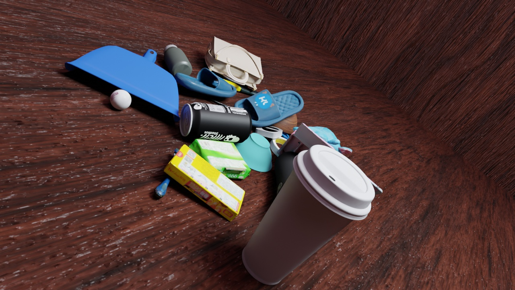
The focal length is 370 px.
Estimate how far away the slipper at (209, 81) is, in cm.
100.1
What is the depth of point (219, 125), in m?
0.779
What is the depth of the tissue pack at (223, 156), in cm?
77.6
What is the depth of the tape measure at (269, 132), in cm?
101.1
